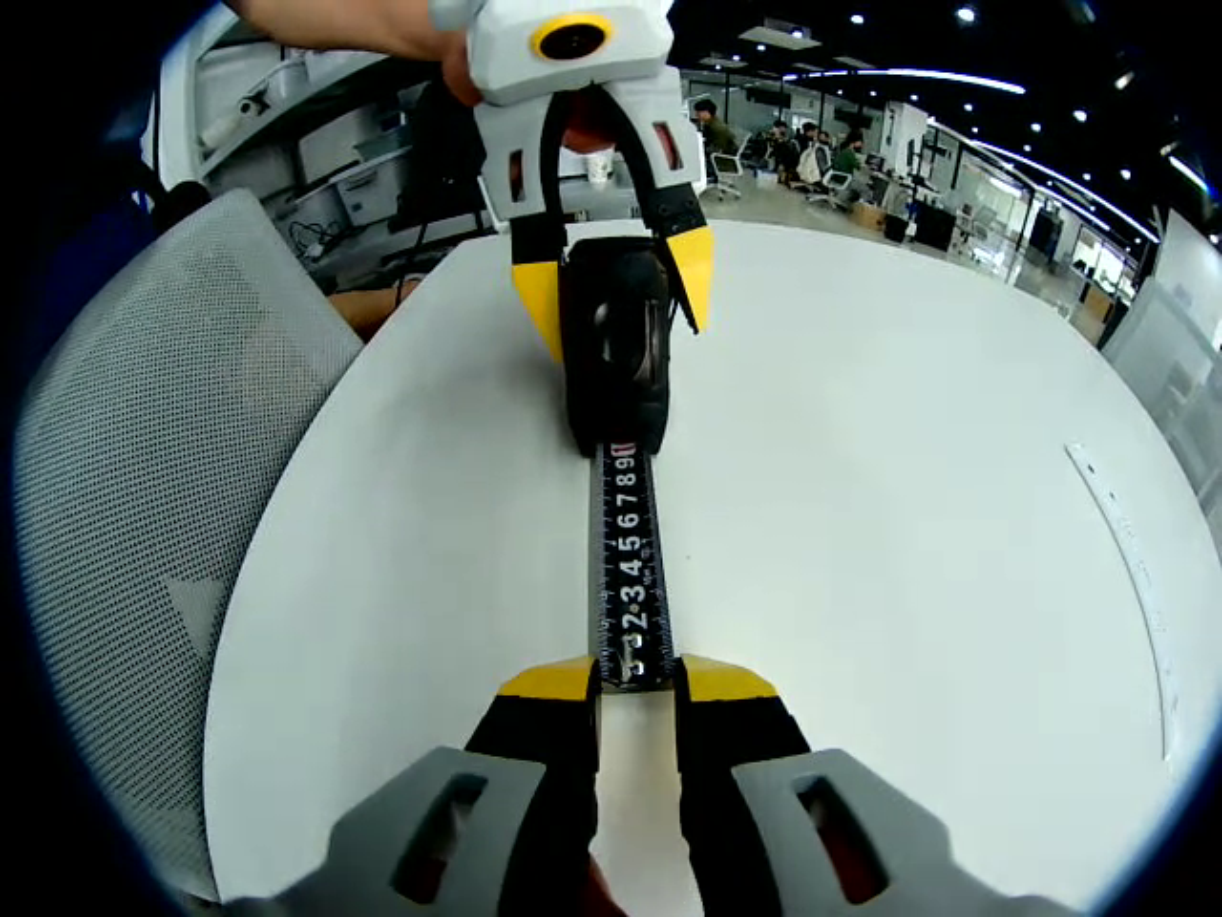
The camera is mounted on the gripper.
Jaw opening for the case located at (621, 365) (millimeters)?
I'd estimate 44 mm.
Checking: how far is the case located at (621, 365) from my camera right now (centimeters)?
I'd estimate 15.8 cm.
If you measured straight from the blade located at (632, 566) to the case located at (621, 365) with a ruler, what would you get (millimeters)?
approx 77 mm
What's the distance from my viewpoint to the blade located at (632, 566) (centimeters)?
13.5 cm, roughly.
